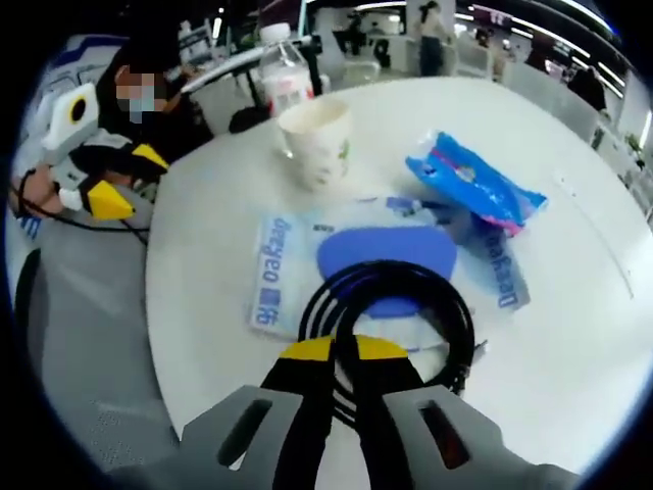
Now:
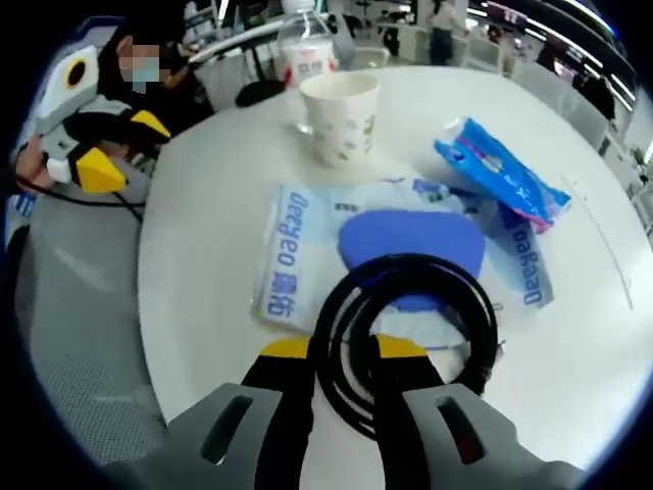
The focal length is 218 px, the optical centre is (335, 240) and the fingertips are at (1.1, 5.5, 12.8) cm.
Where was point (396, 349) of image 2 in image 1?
[375, 351]
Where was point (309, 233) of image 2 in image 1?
[290, 252]
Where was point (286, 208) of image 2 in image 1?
[269, 232]
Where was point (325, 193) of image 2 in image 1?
[305, 216]
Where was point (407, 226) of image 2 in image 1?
[381, 241]
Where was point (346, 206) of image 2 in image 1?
[323, 227]
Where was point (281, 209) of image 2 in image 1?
[264, 233]
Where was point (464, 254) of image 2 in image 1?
[437, 263]
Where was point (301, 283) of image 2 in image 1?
[284, 296]
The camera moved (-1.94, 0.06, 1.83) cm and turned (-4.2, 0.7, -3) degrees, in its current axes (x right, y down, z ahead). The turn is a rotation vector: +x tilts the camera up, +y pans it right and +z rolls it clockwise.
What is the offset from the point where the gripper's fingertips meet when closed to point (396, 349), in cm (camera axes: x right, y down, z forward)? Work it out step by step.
Match in image 1: (375, 351)
Lens distortion: too large to triangulate
Depth by eye ≈ 8.3 cm
Right of the camera ≈ 2.6 cm
Down from the camera ≈ 4.7 cm
From the fingertips = (right, down, depth) − fingertips = (2.6, 4.7, 8.3) − (1.1, 5.5, 12.8) = (1.5, -0.8, -4.5) cm
Would the fingertips close on that exact spot? maybe
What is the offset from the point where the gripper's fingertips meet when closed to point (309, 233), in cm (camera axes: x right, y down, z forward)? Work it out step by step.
Match in image 1: (290, 252)
Lens distortion: small
Corrected for the turn = (290, 252) rotated by (4.2, -0.7, 3) degrees = (287, 234)
Disparity in x = 287 − 309 = -22 px
Pixels from centre = 287 − 335 = -48 px
Depth = (focal length × move right − pixels from centre × move ahead) ÷ disparity = (218 × (-1.94) − (-48) × 1.83) ÷ (-22) = (-422.92 − (-87.84)) ÷ (-22) = -335.08 ÷ (-22) = 15.2 cm
Right of the camera = (x − centre x) × depth ÷ focal length = (309 − 335) × 15.2 ÷ 218 = -1.8 cm
Down from the camera = (y − centre y) × depth ÷ focal length = (233 − 240) × 15.2 ÷ 218 = -0.5 cm
From the fingertips = (right, down, depth) − fingertips = (-1.8, -0.5, 15.2) − (1.1, 5.5, 12.8) = (-2.9, -6.0, 2.4) cm
Would the fingertips close on that exact spot? no
